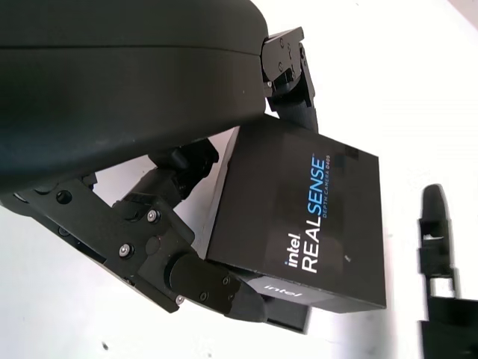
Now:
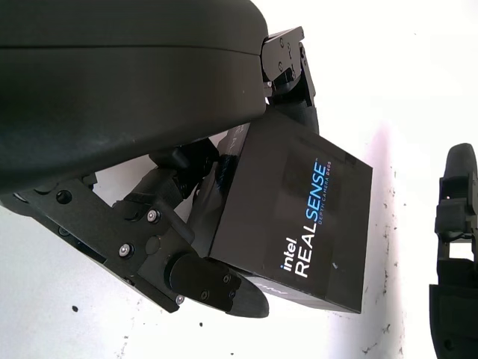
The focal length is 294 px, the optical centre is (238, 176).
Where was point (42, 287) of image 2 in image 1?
[81, 341]
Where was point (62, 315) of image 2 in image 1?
out of view
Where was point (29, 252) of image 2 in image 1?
[70, 311]
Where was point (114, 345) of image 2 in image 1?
out of view
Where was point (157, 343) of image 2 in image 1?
out of view
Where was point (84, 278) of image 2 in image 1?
[115, 331]
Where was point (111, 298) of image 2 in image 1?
[138, 348]
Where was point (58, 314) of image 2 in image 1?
out of view
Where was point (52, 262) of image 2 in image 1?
[89, 319]
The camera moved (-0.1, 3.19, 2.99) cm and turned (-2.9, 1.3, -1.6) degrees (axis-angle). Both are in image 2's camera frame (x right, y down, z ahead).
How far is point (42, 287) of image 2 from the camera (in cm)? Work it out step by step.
Same point in image 1: (81, 341)
Lens distortion: small
Without the rotation = (81, 341) rotated by (2.9, -1.3, 1.6) degrees = (72, 319)
Disparity in y = 319 - 287 = 32 px
Pixels from centre = 319 - 176 = 143 px
Depth = (focal length × move down - pixels from centre × move ahead) / disparity = (294 × 3.19 - 143 × 2.99) / 32 = (937.86 - 427.57) / 32 = 510.29 / 32 = 15.9 cm
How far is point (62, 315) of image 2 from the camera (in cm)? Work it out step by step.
Same point in image 1: out of view, so can't triangulate
Estimated depth ≈ 15.2 cm
